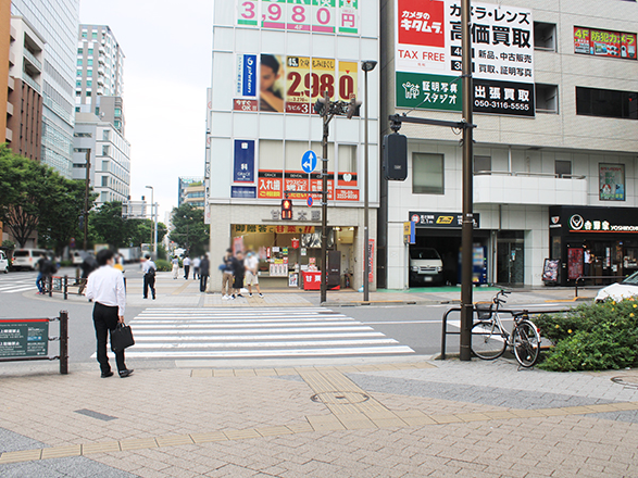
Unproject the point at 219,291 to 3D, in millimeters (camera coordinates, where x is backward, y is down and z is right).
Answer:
(-21737, 2466, -4673)

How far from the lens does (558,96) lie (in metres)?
26.6

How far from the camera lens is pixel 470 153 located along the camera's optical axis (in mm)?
9122

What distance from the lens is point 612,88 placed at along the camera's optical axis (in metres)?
27.4

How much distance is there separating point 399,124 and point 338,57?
16.9m

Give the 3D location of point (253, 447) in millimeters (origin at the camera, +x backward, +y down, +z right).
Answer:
(-4504, 2022, -632)

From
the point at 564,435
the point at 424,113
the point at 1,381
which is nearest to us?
the point at 564,435

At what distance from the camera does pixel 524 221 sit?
2700cm

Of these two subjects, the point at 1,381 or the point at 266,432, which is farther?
the point at 1,381

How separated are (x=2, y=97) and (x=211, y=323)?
2058 inches

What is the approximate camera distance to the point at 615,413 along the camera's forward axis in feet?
17.8

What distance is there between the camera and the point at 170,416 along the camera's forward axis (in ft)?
17.8

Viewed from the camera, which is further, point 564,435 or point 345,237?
point 345,237

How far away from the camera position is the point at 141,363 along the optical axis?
8647 mm

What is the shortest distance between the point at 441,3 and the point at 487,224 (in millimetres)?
12483

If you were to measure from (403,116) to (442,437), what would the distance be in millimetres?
6821

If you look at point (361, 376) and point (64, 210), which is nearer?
point (64, 210)

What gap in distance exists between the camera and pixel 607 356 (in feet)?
25.2

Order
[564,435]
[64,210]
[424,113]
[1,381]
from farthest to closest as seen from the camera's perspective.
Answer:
[424,113]
[1,381]
[564,435]
[64,210]

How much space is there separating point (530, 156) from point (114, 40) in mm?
28805

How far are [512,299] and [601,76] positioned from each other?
16081 mm

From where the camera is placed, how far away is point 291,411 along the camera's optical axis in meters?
5.60

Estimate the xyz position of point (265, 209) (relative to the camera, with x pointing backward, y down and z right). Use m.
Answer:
(-23.58, -1.52, -2.70)
